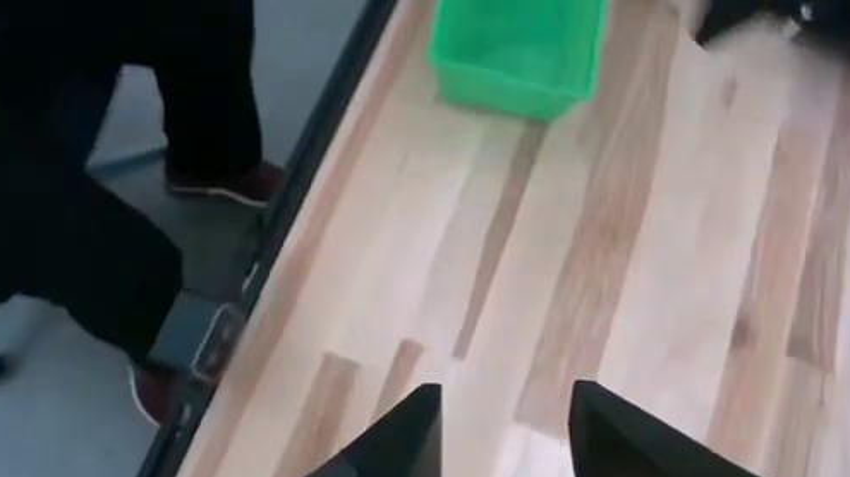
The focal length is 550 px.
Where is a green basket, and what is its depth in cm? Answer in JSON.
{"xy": [514, 50], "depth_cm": 45.9}
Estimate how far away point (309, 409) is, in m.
0.368
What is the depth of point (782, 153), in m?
0.462
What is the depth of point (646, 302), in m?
0.414
